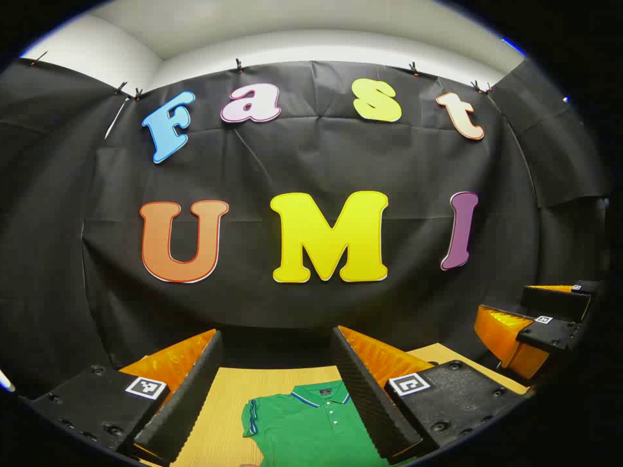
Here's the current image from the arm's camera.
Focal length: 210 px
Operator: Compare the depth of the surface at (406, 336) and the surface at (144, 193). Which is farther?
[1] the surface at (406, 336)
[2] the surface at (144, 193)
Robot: 1
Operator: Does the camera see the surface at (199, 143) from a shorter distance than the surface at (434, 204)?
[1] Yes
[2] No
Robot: 1
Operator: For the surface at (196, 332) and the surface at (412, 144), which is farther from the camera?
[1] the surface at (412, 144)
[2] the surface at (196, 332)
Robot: 1
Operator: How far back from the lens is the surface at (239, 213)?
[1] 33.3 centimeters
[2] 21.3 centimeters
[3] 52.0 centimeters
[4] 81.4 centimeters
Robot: 3
